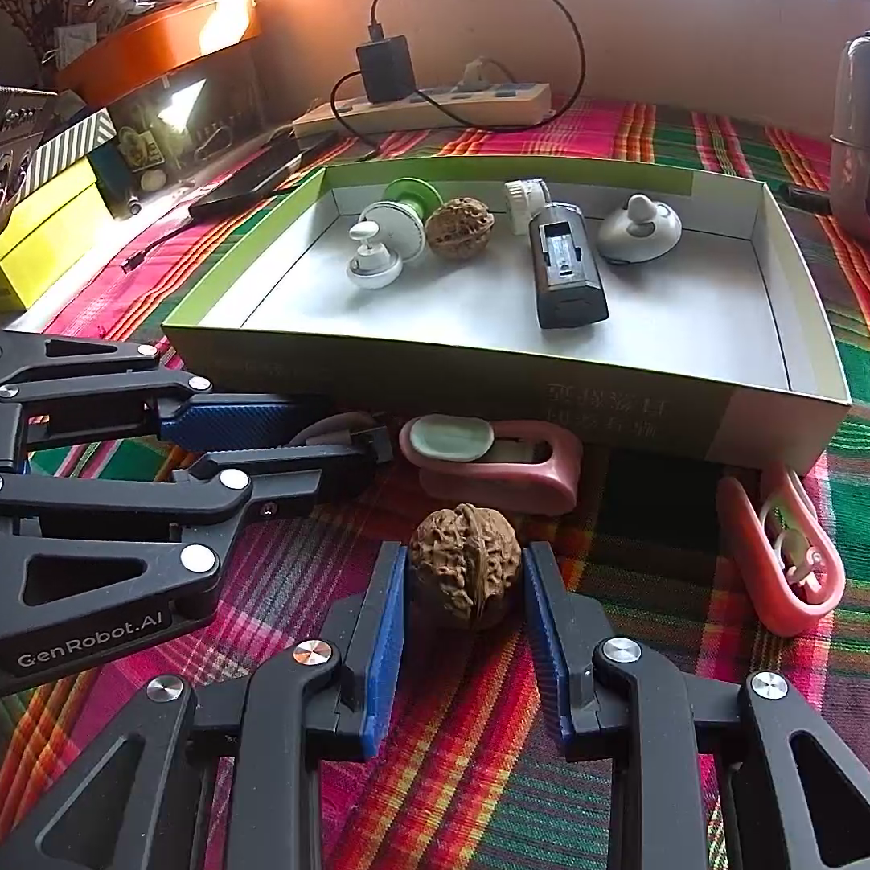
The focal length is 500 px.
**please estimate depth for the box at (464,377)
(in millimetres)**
approx. 142 mm

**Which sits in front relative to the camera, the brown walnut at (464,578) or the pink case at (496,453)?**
the brown walnut

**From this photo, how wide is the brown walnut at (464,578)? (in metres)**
approx. 0.026 m

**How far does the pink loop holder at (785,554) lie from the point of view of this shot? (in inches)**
approx. 4.2 in

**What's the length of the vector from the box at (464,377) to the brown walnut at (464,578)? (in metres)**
approx. 0.060 m

